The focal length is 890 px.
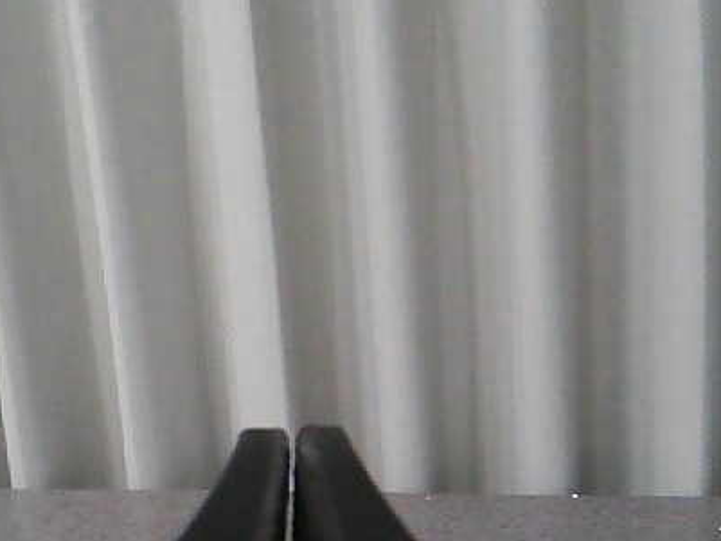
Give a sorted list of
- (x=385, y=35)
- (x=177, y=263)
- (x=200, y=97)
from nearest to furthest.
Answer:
(x=385, y=35), (x=200, y=97), (x=177, y=263)

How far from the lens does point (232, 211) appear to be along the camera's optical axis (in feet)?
2.61

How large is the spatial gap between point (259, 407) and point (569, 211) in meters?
0.33

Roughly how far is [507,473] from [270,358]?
0.796 ft

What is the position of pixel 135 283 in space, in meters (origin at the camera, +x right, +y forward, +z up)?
(-0.212, 0.831, -0.012)

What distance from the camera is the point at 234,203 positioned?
2.602 ft

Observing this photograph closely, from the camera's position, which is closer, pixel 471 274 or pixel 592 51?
pixel 592 51

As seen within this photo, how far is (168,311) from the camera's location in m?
0.85

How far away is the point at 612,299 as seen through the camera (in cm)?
80.0

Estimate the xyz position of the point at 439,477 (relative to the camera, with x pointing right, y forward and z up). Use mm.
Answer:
(74, 849, -194)

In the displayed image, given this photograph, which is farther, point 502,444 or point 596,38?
point 502,444

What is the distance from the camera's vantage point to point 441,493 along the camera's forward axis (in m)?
0.85

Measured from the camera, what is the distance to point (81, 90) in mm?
765

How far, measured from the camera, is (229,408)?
87.3cm

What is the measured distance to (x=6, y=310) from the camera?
850 millimetres

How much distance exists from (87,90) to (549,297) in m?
0.44

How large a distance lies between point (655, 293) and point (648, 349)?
0.169 ft

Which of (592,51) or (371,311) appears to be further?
(371,311)

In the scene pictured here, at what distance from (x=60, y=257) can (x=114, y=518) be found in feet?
0.84

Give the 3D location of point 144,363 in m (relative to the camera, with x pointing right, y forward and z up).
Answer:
(-0.208, 0.852, -0.091)

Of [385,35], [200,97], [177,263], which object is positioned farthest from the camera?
[177,263]

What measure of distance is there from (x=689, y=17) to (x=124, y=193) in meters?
0.49

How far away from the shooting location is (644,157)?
755 millimetres
